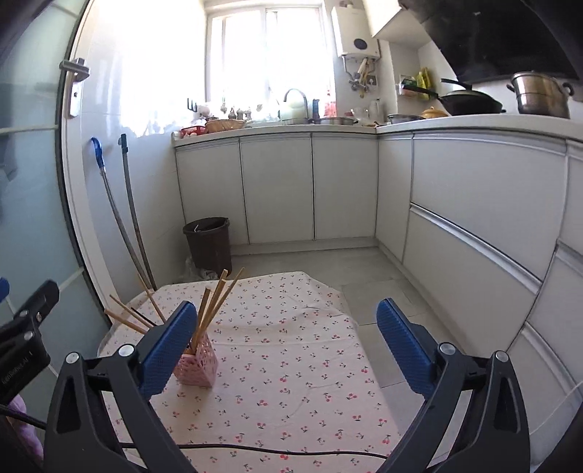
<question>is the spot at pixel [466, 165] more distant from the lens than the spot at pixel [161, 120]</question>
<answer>No.</answer>
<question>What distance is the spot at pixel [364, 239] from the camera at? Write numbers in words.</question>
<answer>One hundred forty centimetres.</answer>
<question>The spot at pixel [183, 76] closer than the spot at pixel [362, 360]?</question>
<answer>No.</answer>
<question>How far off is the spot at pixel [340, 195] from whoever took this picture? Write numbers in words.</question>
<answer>One hundred twenty-eight centimetres.</answer>
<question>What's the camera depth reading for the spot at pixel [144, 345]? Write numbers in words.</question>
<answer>Seven centimetres.</answer>
